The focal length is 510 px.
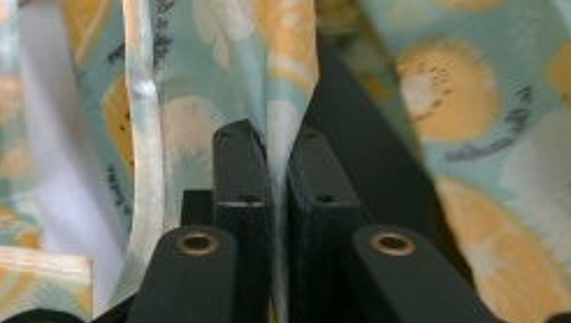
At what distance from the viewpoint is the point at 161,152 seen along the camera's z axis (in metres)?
0.133

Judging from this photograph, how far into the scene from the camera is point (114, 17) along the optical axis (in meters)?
0.158

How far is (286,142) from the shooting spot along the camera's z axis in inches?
3.79

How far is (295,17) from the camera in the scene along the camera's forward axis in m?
0.101

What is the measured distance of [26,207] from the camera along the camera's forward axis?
17.5 centimetres

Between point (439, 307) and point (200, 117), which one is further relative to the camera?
point (200, 117)

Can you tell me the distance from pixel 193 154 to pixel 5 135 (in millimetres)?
85

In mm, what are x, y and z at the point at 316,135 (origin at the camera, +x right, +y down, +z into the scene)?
(6, -5, 105)

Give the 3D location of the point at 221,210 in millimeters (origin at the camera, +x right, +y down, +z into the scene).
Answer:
(-10, 8, 79)

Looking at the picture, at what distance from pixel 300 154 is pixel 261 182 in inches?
0.51

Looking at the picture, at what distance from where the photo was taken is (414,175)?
0.148m

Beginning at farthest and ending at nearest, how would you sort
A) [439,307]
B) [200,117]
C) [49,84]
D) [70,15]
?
[49,84] → [70,15] → [200,117] → [439,307]

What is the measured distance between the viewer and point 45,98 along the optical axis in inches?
7.64

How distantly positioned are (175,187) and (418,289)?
82 millimetres

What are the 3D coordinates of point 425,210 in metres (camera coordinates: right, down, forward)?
(0.037, 0.013, 0.144)

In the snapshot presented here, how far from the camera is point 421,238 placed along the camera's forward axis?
0.079 m

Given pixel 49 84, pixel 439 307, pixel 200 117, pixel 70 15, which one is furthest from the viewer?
pixel 49 84

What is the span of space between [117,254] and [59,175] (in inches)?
1.52

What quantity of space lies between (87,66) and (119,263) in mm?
69

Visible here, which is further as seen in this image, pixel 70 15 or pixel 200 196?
pixel 70 15

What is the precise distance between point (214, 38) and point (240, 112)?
2.3cm

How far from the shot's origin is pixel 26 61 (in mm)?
202

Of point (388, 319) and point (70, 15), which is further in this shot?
point (70, 15)
